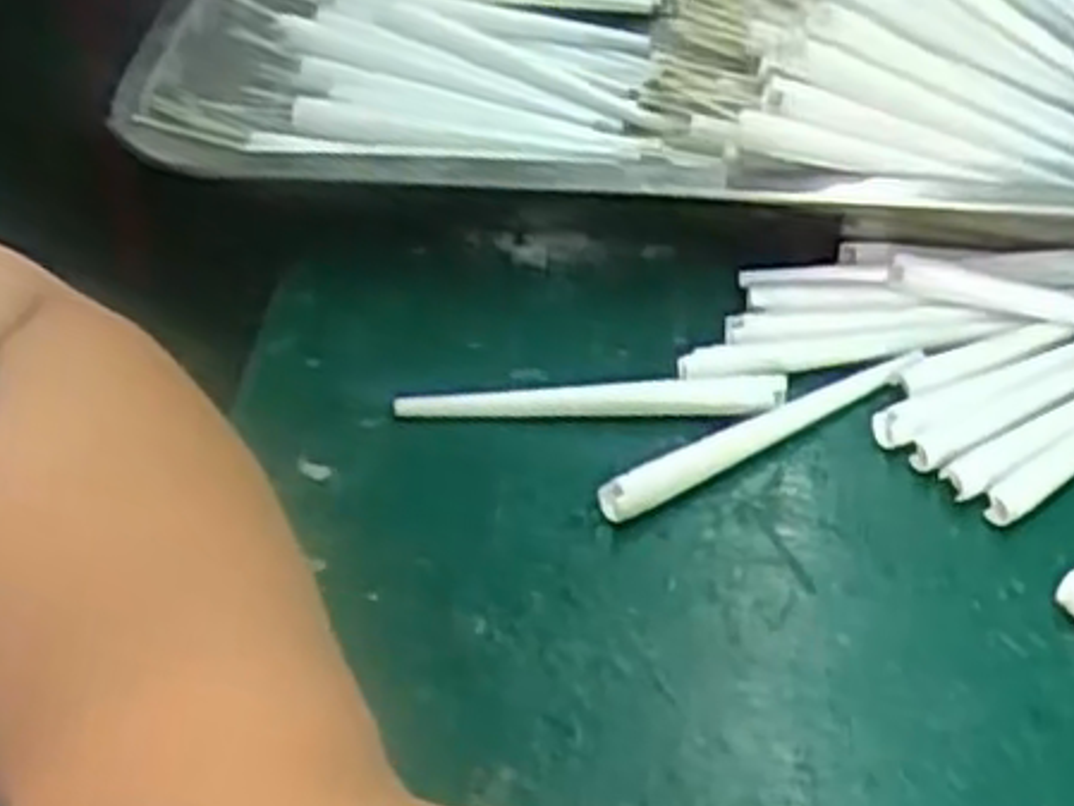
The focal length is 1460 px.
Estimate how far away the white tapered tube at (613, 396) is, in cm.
42.5
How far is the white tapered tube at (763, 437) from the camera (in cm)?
41.8
